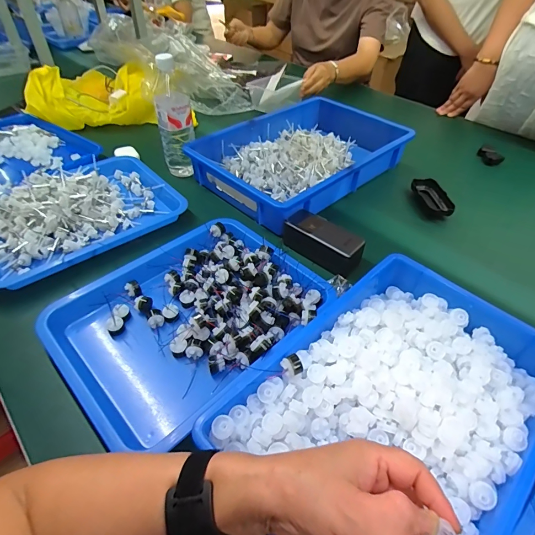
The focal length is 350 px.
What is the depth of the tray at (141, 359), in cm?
47.7
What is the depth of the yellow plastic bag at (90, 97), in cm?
94.8
